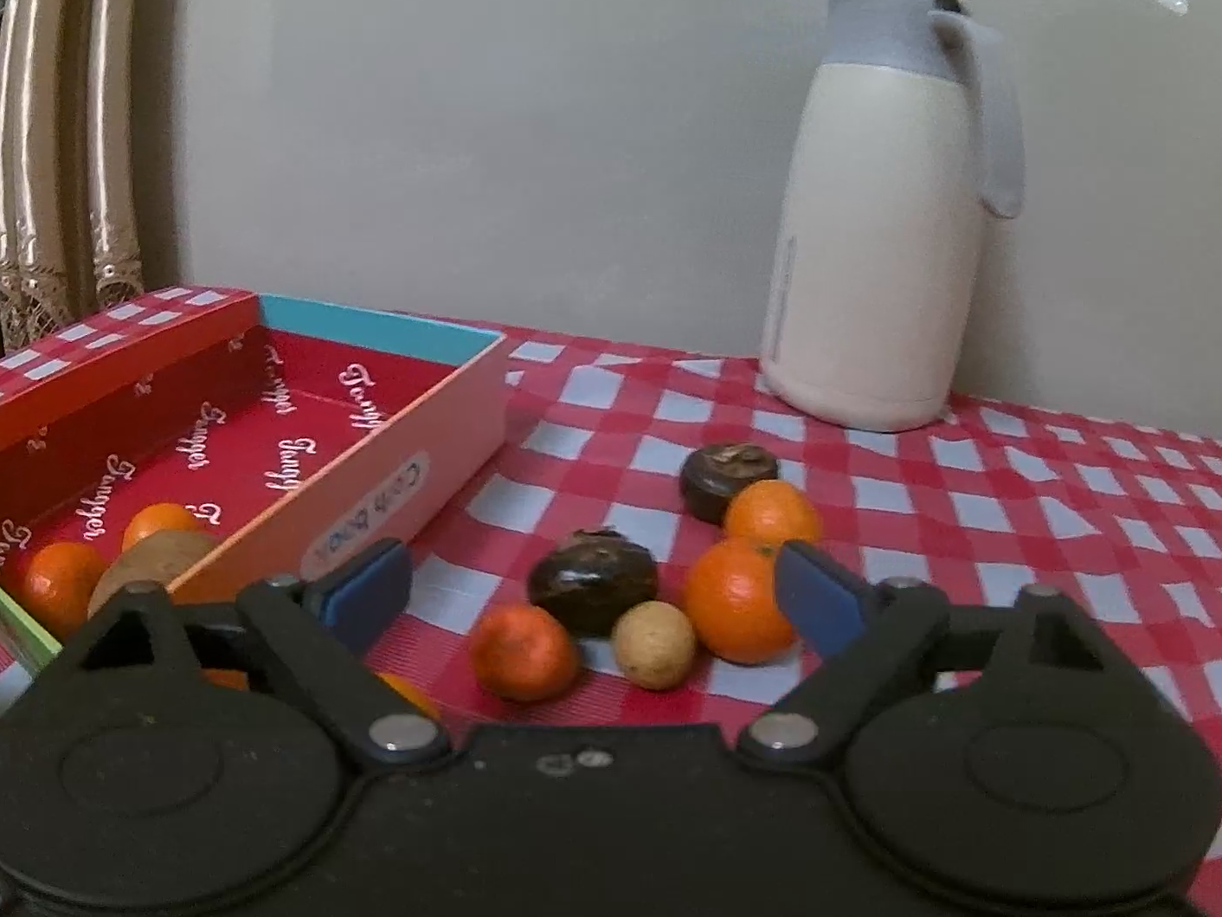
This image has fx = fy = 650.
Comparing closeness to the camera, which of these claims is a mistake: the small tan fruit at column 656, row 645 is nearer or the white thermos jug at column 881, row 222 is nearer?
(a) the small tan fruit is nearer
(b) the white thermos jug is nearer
b
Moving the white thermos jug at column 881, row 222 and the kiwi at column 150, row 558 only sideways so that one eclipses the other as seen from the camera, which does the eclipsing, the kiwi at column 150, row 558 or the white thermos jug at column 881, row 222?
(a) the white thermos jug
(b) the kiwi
b
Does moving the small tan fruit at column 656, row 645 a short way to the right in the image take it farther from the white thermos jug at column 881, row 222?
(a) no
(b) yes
a
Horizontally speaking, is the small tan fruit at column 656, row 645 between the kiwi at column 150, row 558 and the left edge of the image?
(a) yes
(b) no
b
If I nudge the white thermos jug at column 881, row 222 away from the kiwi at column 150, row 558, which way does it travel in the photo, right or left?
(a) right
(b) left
a
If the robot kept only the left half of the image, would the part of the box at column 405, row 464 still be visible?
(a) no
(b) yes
b
